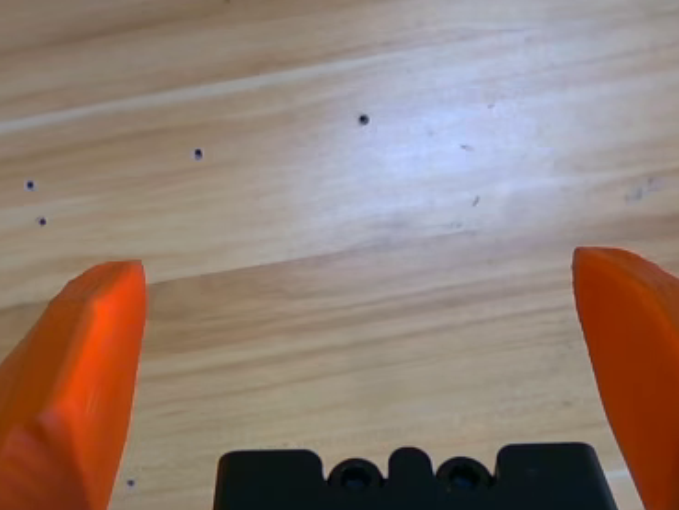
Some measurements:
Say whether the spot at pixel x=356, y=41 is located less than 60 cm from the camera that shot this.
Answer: yes
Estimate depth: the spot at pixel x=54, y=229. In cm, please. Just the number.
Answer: 29.6
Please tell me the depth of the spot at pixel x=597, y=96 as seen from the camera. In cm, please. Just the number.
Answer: 28.8
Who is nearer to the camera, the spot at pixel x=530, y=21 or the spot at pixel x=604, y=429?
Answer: spot at pixel x=530, y=21
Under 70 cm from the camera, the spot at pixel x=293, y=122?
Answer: yes
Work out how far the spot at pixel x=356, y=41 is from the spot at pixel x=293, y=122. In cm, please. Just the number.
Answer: 3.9
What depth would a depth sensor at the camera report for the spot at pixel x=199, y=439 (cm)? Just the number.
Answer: 34.1
